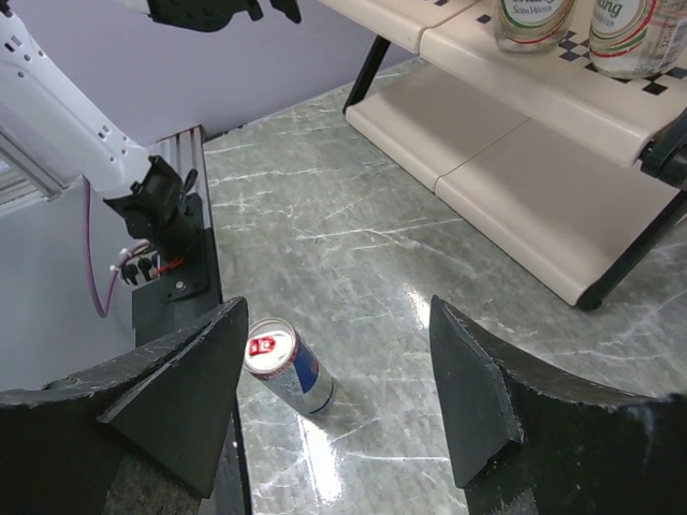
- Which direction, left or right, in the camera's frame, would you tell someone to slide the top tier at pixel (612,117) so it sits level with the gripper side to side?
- left
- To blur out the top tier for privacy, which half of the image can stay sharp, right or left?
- left
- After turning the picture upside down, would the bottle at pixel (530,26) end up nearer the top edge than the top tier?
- no
